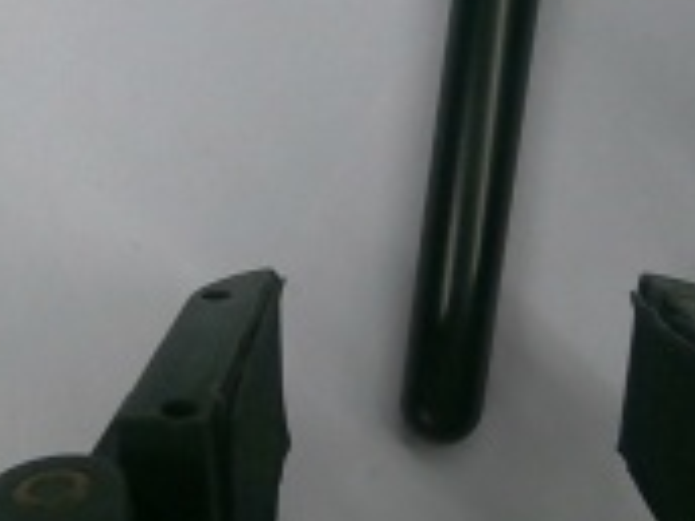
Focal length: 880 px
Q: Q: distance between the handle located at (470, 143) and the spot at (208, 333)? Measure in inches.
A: 1.9 inches
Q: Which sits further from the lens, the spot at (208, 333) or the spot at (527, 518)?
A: the spot at (527, 518)
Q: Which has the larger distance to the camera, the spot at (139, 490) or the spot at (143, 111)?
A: the spot at (143, 111)
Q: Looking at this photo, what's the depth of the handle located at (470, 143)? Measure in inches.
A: 4.6 inches
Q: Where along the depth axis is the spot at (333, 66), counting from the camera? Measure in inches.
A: 5.1 inches
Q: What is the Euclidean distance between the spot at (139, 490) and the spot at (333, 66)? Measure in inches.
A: 3.0 inches
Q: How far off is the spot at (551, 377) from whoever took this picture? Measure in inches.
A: 5.0 inches
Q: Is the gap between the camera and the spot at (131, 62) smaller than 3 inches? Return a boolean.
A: false
